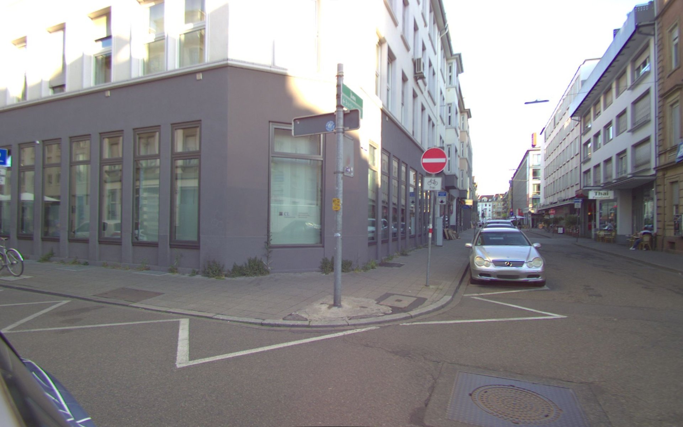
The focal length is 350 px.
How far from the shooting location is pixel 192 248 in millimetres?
9095

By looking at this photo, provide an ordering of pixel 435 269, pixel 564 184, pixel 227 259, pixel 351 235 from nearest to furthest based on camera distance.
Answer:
pixel 227 259 < pixel 351 235 < pixel 435 269 < pixel 564 184

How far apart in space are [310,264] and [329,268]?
1.77 feet

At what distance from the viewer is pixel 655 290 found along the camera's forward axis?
833 cm

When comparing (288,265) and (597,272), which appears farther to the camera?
(597,272)

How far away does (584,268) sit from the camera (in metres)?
12.0

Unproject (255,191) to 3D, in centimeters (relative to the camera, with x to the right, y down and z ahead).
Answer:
(-200, -49, 883)

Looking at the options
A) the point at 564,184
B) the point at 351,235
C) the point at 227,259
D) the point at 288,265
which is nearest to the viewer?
the point at 227,259

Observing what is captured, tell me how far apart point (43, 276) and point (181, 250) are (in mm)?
3475

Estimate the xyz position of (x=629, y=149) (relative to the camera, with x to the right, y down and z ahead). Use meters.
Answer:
(19.75, -4.08, 23.88)

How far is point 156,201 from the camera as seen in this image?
1022 cm

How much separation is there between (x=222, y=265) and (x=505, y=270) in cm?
673

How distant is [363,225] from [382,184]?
8.12 feet

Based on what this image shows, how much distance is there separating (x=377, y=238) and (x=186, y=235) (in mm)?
5770

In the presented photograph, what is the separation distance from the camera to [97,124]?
10.5 m

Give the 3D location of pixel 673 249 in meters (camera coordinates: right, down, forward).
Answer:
(17.16, 1.86, 18.06)

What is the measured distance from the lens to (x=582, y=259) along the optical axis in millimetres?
16093

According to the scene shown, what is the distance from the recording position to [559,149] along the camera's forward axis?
159 ft

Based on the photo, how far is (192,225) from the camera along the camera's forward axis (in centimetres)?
933

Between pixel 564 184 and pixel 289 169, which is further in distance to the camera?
pixel 564 184

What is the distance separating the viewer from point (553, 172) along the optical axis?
52.0 metres

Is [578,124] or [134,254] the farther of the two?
[578,124]

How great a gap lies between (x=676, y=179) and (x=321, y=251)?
19.6 meters
